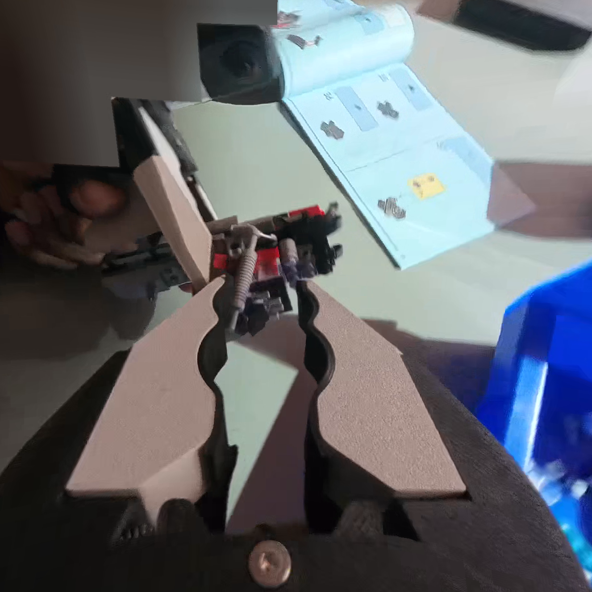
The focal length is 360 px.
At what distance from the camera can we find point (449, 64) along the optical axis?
1.233 feet

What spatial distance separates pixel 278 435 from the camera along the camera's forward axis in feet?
0.694

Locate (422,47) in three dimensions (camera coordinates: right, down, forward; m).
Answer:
(0.122, -0.245, 0.386)

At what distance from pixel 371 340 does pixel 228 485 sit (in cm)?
14.8

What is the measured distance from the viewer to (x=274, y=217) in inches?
6.94

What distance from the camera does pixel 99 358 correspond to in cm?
22.6

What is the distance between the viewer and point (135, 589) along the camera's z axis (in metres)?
0.044

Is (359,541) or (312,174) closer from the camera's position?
(359,541)

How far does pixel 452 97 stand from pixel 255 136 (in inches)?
7.34

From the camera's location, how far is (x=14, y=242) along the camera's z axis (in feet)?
0.668

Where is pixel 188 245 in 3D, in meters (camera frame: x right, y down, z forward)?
(-0.047, -0.021, 0.153)

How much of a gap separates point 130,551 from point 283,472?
6.68 inches

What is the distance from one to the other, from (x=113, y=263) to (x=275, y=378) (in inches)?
4.61

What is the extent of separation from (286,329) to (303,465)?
86 millimetres

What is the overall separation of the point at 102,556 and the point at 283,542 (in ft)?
0.084

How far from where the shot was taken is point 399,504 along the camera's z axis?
0.205 feet

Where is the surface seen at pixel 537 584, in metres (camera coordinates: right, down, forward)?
(0.035, 0.043, 0.053)

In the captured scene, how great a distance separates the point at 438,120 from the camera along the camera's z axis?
33.9 centimetres

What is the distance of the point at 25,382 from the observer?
0.215 metres
